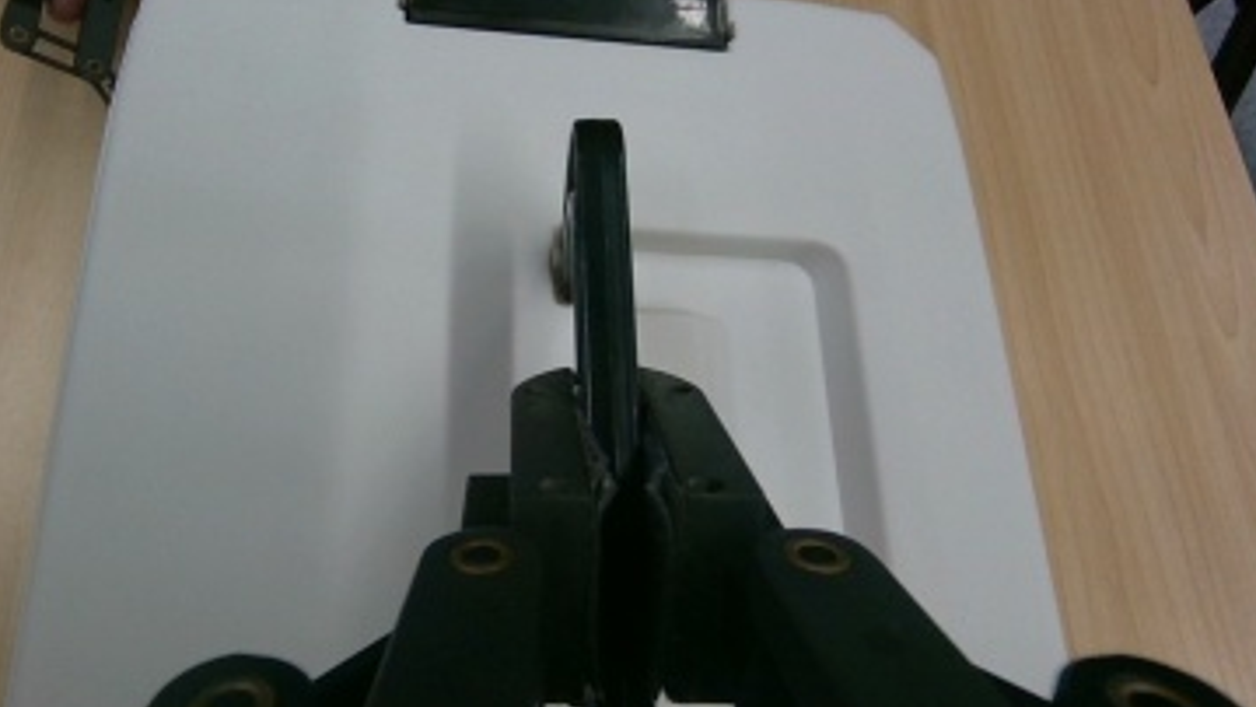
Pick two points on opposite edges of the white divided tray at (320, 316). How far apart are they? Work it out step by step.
Actual size: about 20.2 cm
Opposite edges: (66, 394), (986, 284)
Size in the image = sqrt((986 - 66)^2 + (394 - 284)^2) = 927 px
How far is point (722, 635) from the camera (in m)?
0.081
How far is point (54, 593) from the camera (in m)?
0.115
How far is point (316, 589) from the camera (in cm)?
12.6
